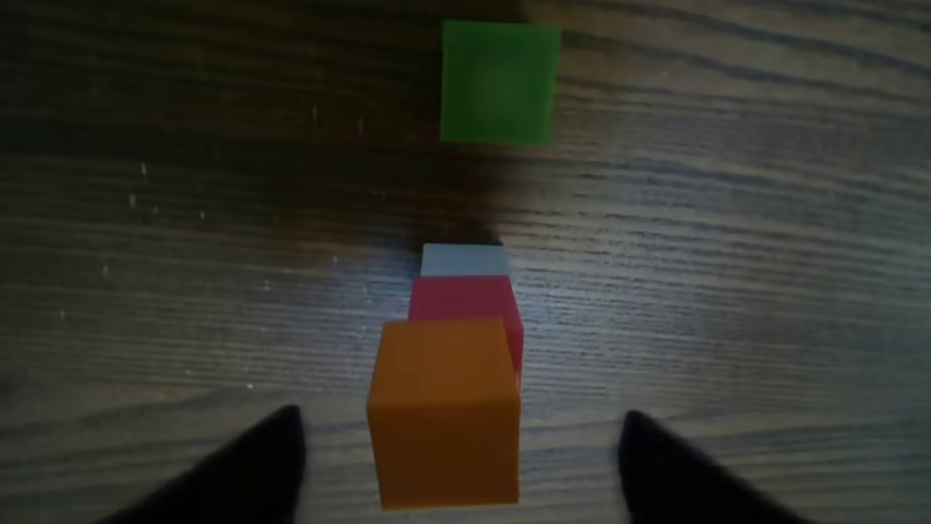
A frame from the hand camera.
Which is closer to the hand's fingertips, the orange cube seen at 444,401 or the green cube seen at 499,56? Answer in a sentence.
The orange cube is closer.
camera to the pale grey block distance pls
Give it in cm. Tell me briefly.
Estimated at 14.1cm.
Which direction and how far sideways to align the fingertips with the pale grey block (cm)? Tell me briefly.
Looks like 0.5cm left.
